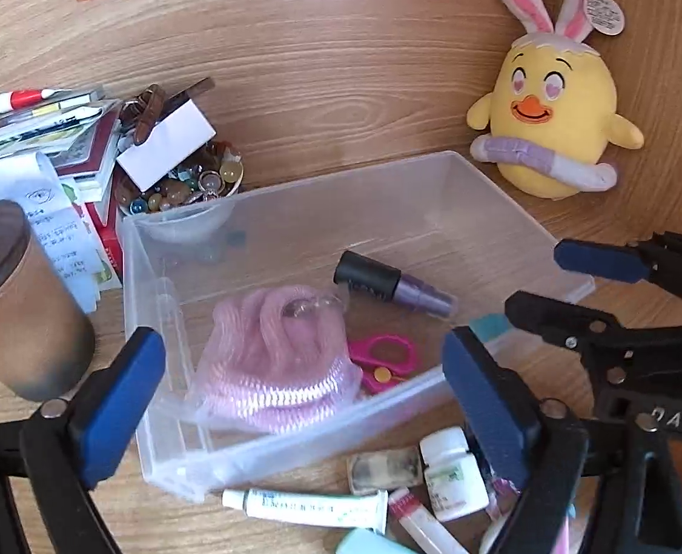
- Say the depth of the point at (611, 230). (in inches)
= 13.7
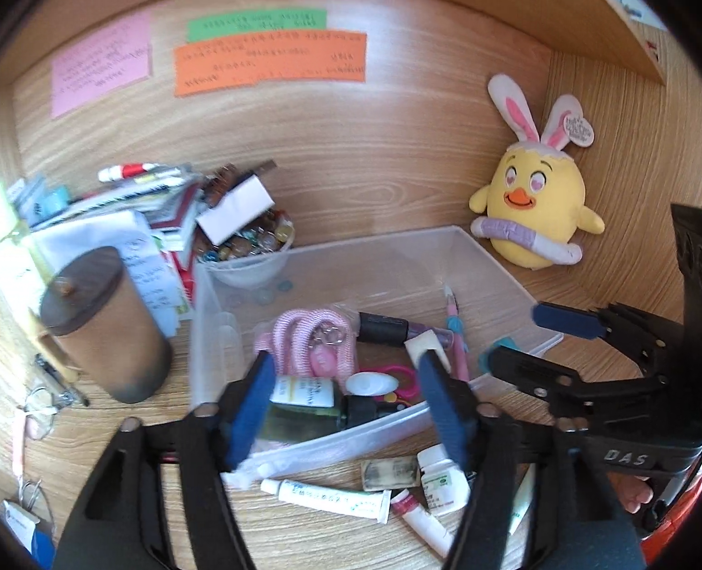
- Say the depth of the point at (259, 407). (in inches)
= 3.5
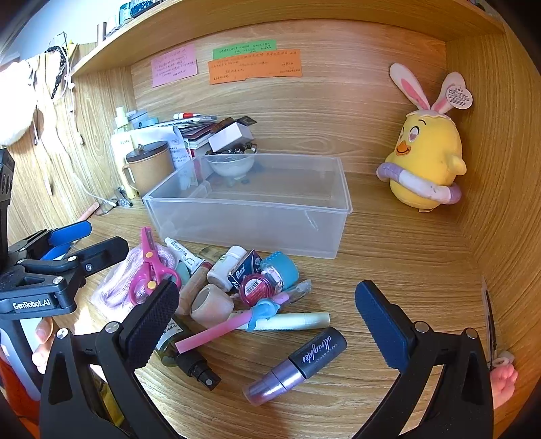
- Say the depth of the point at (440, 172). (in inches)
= 8.8
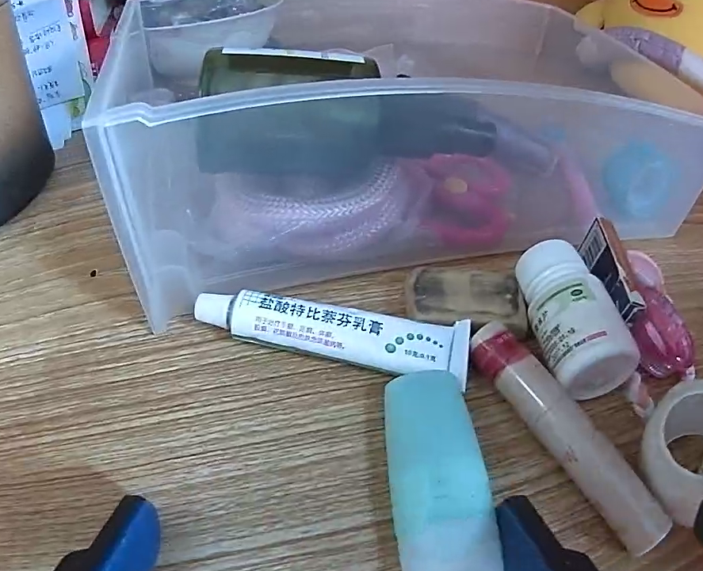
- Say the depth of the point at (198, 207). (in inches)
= 5.0
